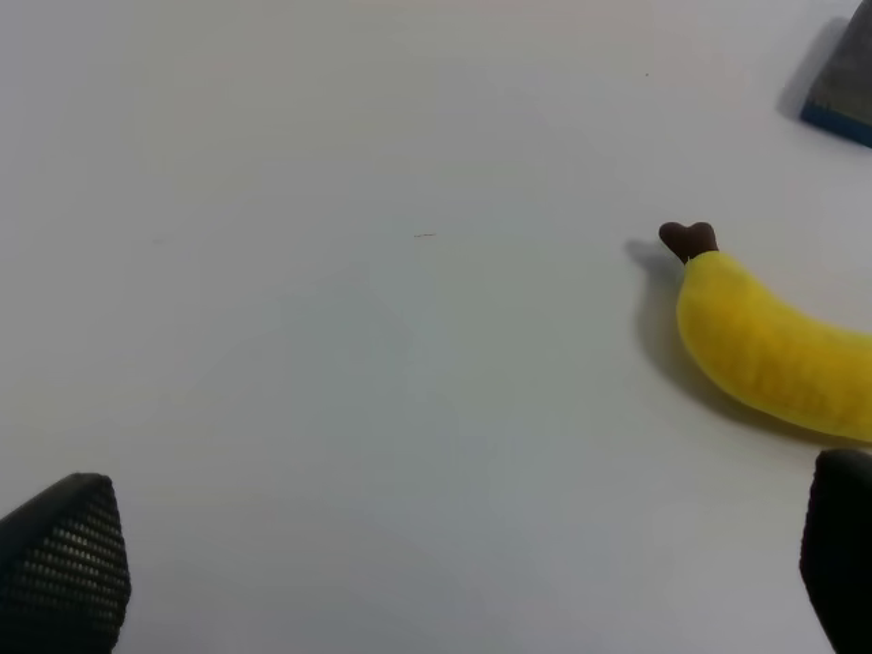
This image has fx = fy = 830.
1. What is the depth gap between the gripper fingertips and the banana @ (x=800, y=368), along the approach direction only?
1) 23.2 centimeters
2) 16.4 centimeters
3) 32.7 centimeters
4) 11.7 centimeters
1
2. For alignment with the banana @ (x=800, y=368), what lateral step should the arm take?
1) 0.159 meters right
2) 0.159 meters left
1
